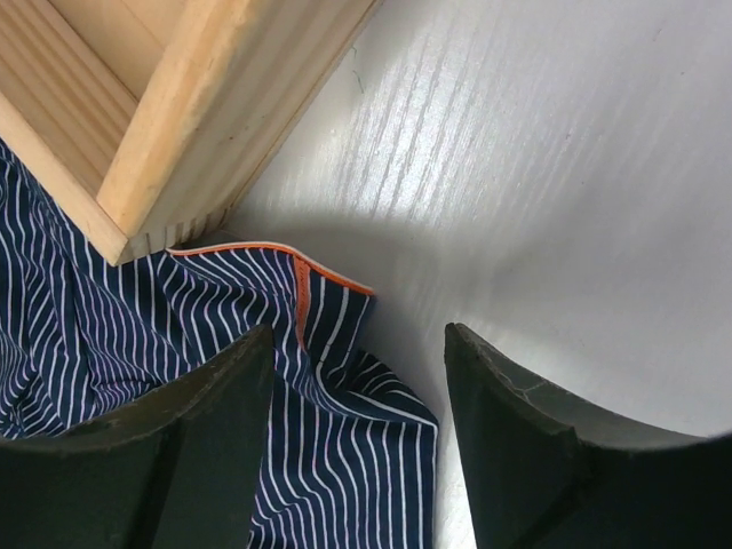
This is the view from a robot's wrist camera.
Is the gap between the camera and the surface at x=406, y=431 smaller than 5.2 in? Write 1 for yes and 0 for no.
0
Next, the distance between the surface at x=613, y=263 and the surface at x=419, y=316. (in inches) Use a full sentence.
From the surface at x=613, y=263 to the surface at x=419, y=316 it is 2.5 in.
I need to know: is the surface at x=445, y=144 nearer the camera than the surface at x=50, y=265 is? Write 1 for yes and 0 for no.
1
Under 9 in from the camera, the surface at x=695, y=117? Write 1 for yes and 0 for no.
1
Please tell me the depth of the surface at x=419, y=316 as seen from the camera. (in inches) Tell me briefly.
The depth at the surface at x=419, y=316 is 6.7 in.
